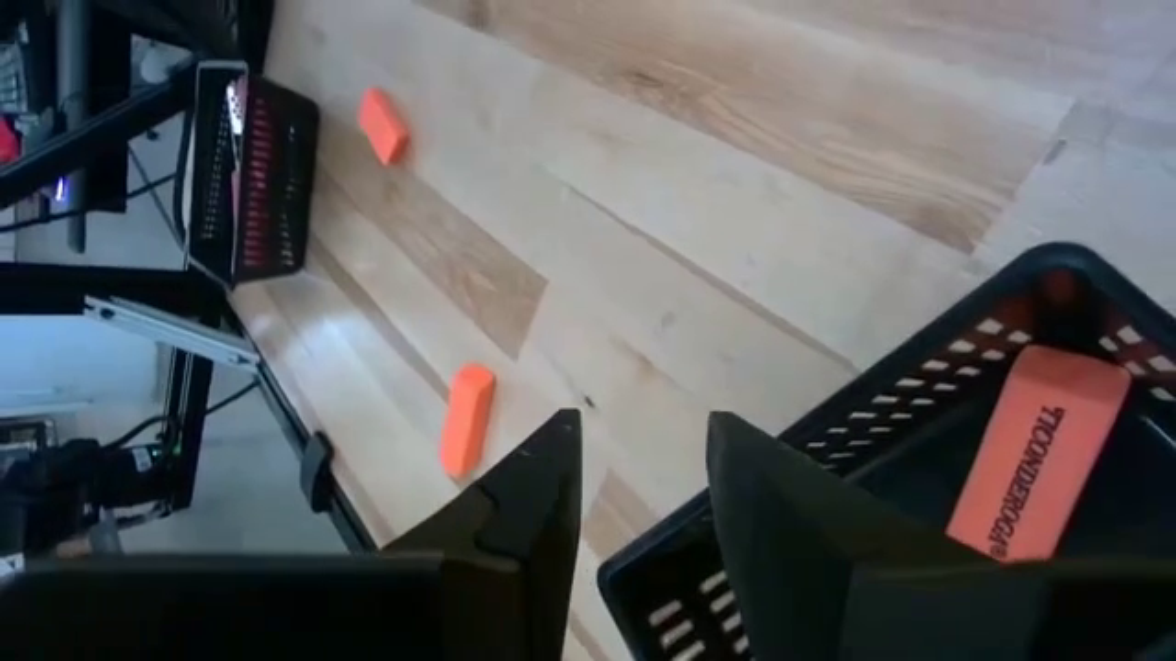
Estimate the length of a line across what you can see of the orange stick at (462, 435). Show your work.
True size ≈ 6.1 cm
Endpoints: (455, 477), (476, 365)
Size in the image = sqrt((476 - 455)^2 + (477 - 365)^2) = 114 px
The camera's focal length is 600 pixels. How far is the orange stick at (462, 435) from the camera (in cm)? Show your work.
Distance = focal length * true size / size in the image = 600 * 6.1 / 114 = 32.1 cm
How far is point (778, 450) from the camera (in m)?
0.085
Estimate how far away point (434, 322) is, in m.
0.345
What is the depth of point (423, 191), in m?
0.349
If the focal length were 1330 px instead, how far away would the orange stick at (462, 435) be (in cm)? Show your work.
Distance = focal length * true size / size in the image = 1330 * 6.1 / 114 = 71.2 cm
